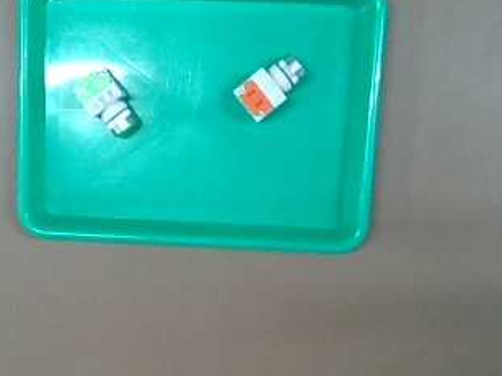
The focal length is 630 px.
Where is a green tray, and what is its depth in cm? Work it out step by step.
Position in the image: (196, 186)
Opposite edges: (18, 105), (378, 115)
Size in the image = √((378 − 18)² + (115 − 105)²) = 360 px
Physical size ≈ 33.9 cm
Distance from the camera = focal length × physical size ÷ size in the image = 630 × 33.9 ÷ 360 = 59.3 cm
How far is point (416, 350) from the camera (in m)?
0.639
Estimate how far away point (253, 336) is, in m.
0.644
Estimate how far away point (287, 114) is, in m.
0.608
